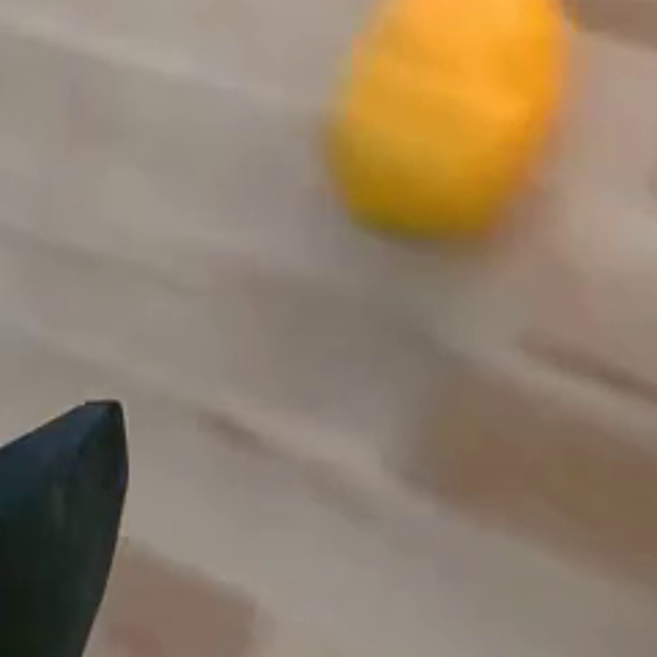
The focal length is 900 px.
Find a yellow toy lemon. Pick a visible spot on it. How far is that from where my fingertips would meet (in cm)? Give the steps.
Where the fingertips would meet: pixel (449, 441), depth ≈ 10.9 cm
Yellow toy lemon: pixel (461, 53), depth ≈ 21.7 cm
Forward = object depth − fingertip depth = 21.7 − 10.9 = 10.8 cm
Right of the fingertips ≈ 1.3 cm
Down from the fingertips ≈ -7.6 cm
Straight-line distance = √(forward² + right² + down²) = √(10.8² + 1.3² + (-7.6)²) = 13.3 cm
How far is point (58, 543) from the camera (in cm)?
8.6
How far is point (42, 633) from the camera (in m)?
0.084
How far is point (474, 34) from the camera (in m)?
0.217
